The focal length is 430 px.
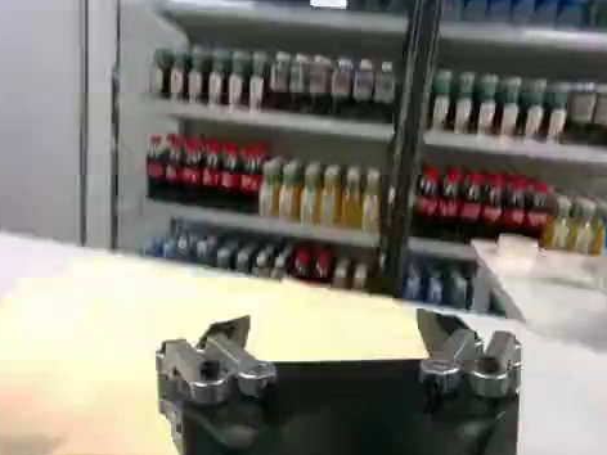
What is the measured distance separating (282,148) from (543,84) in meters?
0.866

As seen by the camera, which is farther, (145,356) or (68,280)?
(68,280)

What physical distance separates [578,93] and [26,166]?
8.487 feet

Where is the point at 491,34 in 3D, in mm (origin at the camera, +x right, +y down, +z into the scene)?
(551, -565, 1219)

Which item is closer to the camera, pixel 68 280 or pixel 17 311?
pixel 17 311

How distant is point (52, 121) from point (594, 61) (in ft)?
7.901

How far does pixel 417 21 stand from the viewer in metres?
1.191

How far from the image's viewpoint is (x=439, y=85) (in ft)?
4.268

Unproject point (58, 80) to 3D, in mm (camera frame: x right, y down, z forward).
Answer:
(-1230, -739, 2202)

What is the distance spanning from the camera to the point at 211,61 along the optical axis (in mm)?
1441

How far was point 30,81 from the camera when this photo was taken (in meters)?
2.237

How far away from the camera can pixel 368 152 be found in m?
1.442

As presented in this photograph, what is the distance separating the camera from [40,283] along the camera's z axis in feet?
1.631

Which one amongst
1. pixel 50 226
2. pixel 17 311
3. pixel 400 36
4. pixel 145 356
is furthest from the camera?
pixel 50 226

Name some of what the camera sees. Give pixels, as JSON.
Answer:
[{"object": "cream cloth", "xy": [63, 337]}]

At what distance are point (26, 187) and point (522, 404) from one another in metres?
2.679

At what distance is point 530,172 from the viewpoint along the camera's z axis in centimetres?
133.1

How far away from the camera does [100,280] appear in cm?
51.7
